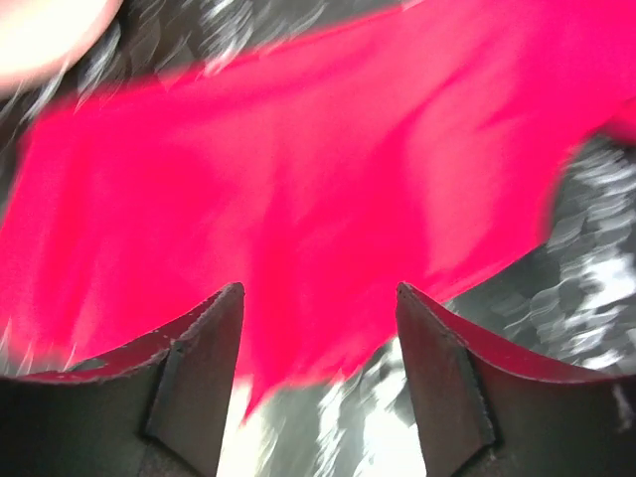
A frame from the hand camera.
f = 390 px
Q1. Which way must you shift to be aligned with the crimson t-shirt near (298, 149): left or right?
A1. Left

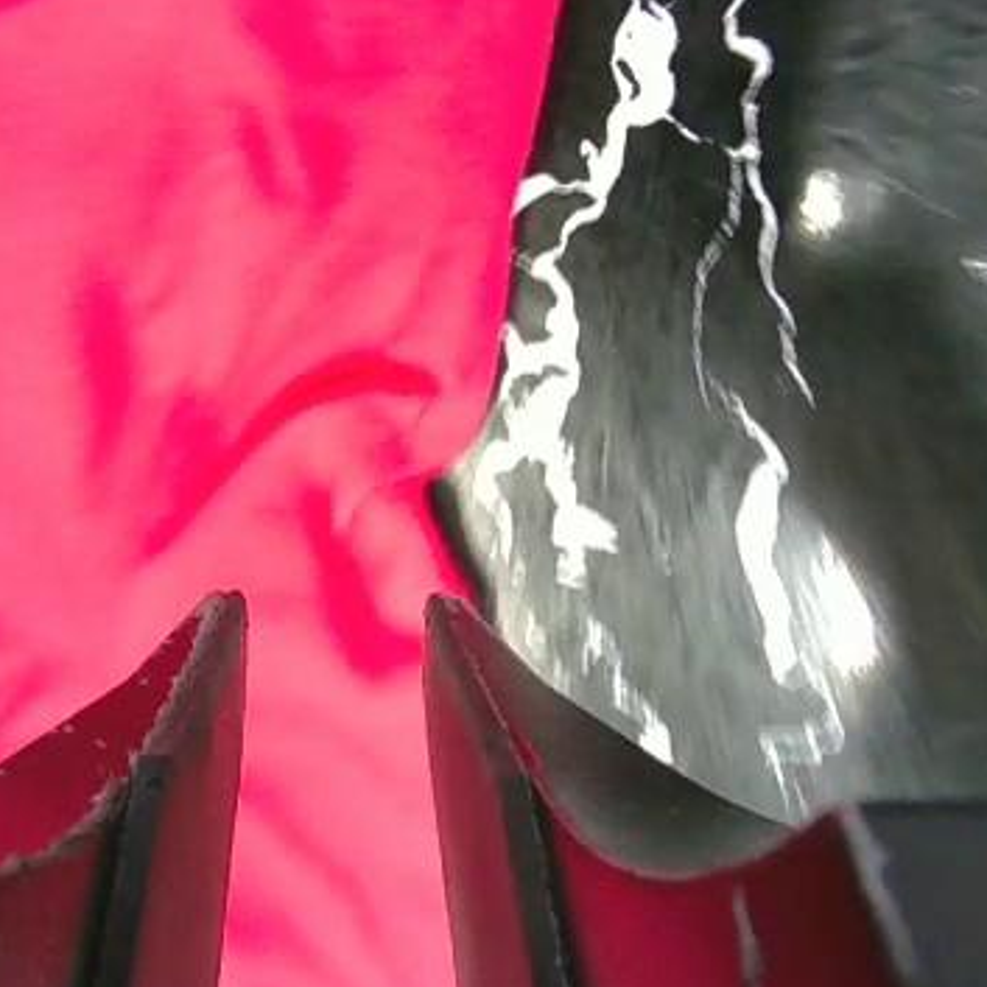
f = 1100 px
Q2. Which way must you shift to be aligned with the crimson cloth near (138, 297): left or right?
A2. Left

